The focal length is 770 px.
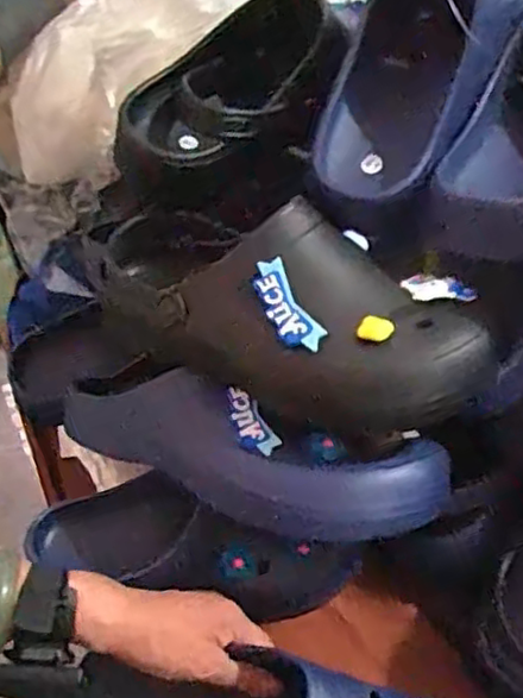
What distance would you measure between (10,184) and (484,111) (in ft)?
1.510

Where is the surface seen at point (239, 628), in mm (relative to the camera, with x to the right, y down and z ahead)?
(-15, 186, 498)

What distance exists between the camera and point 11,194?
0.773 metres

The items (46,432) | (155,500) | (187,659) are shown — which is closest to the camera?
(187,659)

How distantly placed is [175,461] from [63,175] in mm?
339

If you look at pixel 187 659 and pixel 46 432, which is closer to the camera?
pixel 187 659

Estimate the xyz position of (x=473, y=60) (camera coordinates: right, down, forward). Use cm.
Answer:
(13.1, -17.7, 50.9)

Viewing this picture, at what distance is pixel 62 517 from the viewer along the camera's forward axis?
0.600 metres

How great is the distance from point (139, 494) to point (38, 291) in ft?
0.887

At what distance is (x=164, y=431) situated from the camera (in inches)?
21.34

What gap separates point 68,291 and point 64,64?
21.0cm

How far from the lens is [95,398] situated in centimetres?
58.3

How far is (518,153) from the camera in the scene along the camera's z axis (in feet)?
1.765

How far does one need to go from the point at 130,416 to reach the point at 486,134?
308mm

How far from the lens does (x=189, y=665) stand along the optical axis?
481 mm

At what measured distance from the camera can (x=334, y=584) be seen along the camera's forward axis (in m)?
0.564

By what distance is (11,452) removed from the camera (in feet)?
4.624

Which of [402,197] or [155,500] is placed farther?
[155,500]

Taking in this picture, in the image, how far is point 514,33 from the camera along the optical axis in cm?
52.1

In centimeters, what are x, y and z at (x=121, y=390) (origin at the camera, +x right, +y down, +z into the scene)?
(-10.4, 3.2, 56.8)

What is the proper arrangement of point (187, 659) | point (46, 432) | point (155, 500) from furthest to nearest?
1. point (46, 432)
2. point (155, 500)
3. point (187, 659)

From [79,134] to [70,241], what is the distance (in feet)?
0.332
